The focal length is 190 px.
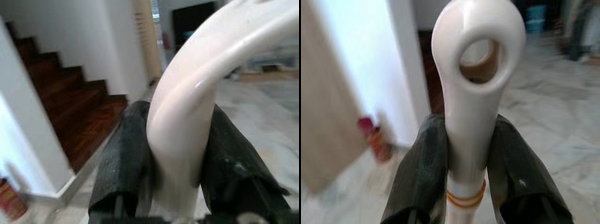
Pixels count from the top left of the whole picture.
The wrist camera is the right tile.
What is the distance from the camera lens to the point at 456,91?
0.209ft

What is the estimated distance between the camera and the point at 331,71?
97.5 cm

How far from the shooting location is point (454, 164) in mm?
85

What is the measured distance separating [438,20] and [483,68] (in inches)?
0.88

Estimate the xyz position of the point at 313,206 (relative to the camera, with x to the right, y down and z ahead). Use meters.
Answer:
(-0.701, 0.485, 0.960)

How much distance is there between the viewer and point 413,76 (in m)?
0.950

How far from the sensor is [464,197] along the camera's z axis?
3.91 inches

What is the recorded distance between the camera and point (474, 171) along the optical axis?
0.087 meters

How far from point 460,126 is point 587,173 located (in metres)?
1.159

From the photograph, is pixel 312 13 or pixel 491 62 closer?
pixel 491 62

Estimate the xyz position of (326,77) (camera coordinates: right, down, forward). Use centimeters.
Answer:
(-63.8, -17.1, 95.5)

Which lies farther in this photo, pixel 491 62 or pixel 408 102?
pixel 408 102

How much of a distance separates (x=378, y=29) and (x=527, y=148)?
2.980 ft

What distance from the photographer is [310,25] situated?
866mm

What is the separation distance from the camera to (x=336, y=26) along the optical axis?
876mm

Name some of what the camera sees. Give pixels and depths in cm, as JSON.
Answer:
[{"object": "white broom handle", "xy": [475, 70], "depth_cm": 6.8}]

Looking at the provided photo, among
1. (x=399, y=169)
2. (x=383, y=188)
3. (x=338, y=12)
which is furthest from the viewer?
(x=383, y=188)

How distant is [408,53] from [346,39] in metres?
0.297
